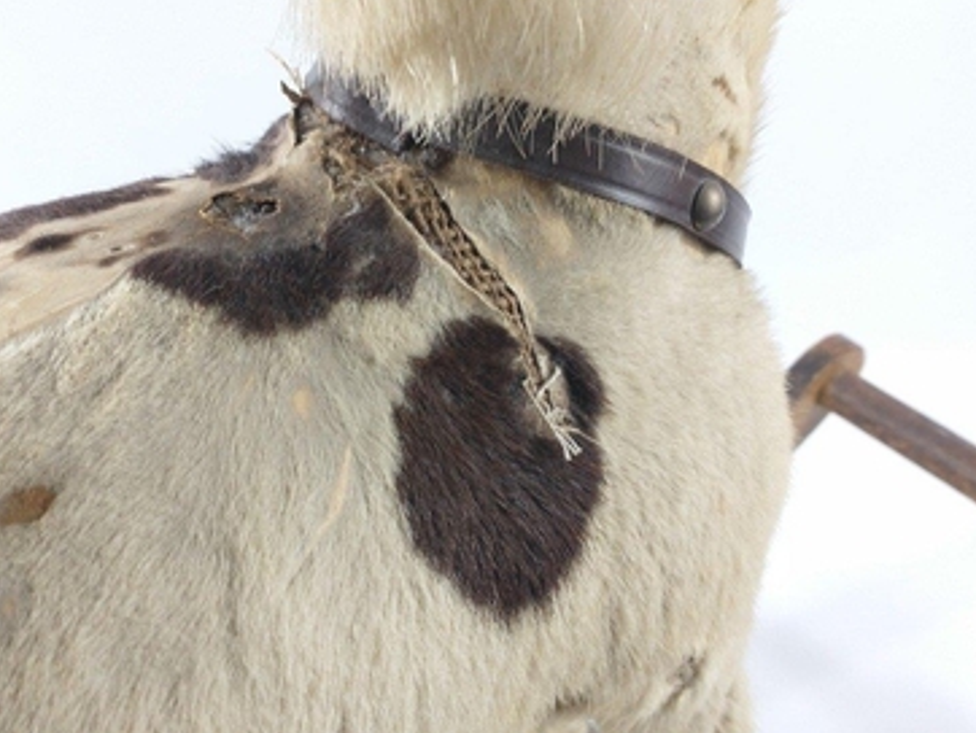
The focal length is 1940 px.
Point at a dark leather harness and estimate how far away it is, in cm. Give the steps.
Position in the image: (564, 160)
Endpoints: (311, 90), (748, 214)
Apparent size = √((748 - 311)² + (214 - 90)²) = 454 px
True size ≈ 15.0 cm
Depth = focal length · true size / apparent size = 1940 · 15.0 / 454 = 64.1 cm
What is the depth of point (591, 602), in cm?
61.8
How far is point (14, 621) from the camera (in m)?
0.536
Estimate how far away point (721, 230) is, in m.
0.678
